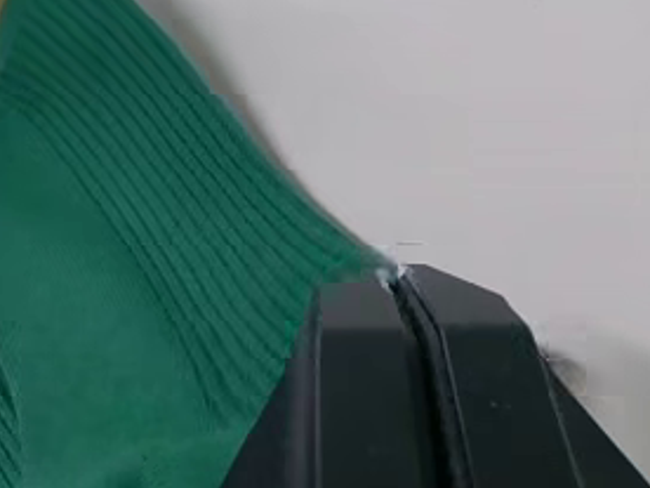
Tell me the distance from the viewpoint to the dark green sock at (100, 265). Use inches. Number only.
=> 7.4
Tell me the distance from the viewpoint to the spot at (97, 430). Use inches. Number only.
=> 6.7
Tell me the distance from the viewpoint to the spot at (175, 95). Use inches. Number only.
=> 7.9
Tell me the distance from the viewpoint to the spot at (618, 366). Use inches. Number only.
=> 5.9
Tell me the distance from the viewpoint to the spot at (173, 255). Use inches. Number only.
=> 7.1
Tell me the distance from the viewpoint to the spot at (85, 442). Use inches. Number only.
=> 6.7
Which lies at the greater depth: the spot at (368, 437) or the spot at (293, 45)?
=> spot at (293, 45)
